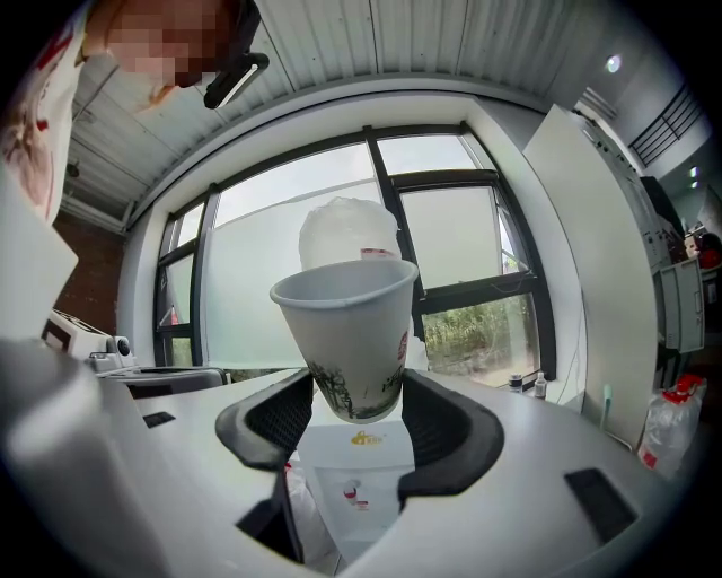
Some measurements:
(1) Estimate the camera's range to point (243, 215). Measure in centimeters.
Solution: about 129.7 centimeters
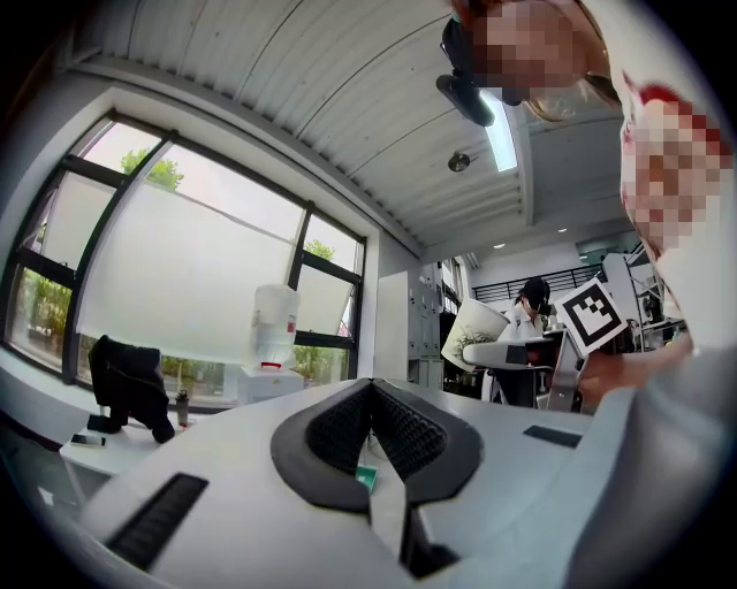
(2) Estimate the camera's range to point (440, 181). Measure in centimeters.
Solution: about 179.3 centimeters
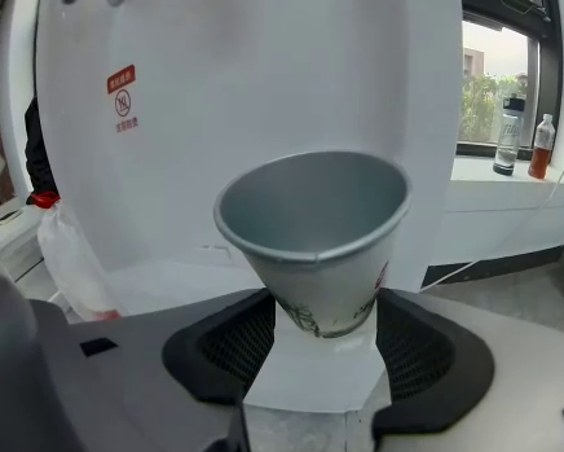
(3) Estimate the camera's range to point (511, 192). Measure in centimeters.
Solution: about 30.3 centimeters
